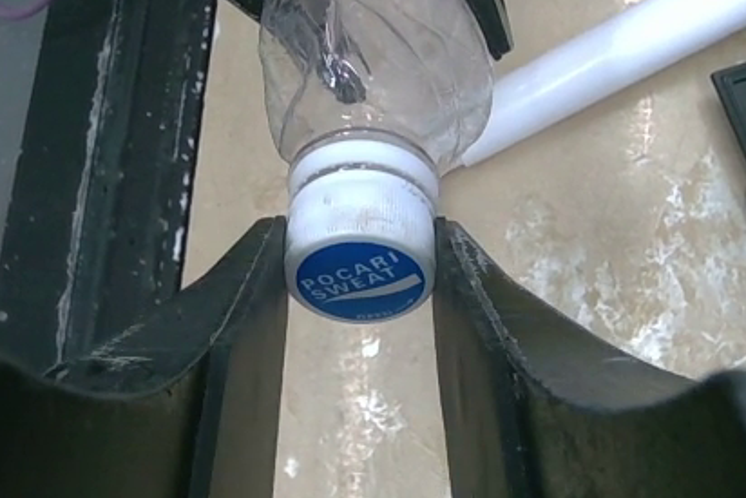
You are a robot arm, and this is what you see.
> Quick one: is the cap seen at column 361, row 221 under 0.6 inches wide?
no
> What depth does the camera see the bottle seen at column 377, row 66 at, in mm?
155 millimetres
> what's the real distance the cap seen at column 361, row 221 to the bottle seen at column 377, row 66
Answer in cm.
4.1 centimetres
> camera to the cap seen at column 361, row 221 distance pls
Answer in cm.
12.9 centimetres
